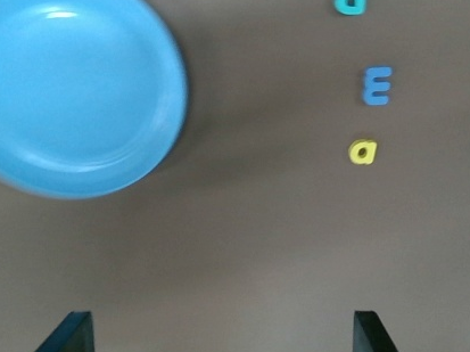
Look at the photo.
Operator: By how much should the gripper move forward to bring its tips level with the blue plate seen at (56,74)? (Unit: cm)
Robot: 21.9 centimeters.
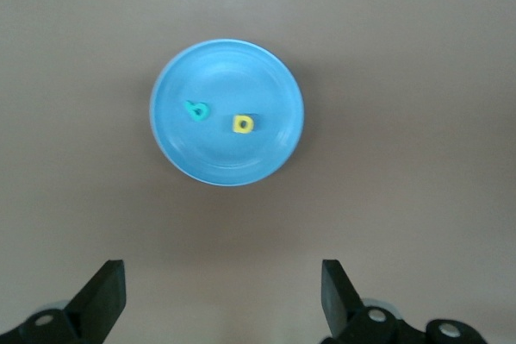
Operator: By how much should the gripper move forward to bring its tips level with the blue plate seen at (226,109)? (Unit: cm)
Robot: 29.7 centimeters.
